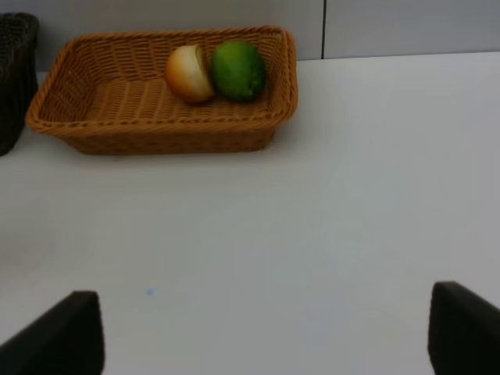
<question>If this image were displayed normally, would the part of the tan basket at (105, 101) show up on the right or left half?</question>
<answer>left</answer>
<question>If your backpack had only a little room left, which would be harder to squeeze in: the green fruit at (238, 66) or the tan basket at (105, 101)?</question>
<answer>the tan basket</answer>
